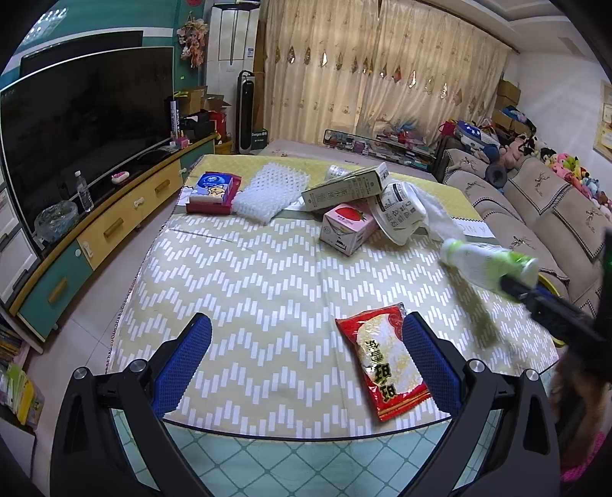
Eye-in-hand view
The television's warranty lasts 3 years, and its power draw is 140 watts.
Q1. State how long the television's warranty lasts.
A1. 3 years

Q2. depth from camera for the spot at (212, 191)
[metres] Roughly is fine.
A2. Approximately 0.33 meters.

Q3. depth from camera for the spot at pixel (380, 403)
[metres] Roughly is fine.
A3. Approximately 0.16 meters.

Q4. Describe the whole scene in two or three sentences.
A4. A living room is seen from above a cloth-covered table, with black gripper jaws with blue pads in the foreground. Snack packets, boxes and bubble wrap lie on the table, and another gripper holds a green and white bottle at the right. Behind are a large television on a cabinet, patterned curtains and a sofa with plush toys along it.

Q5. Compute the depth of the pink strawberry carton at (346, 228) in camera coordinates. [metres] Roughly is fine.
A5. Approximately 0.28 meters.

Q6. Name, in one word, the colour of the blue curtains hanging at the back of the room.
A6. Beige

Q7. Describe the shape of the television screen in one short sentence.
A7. The television screen is a wide rectangle.

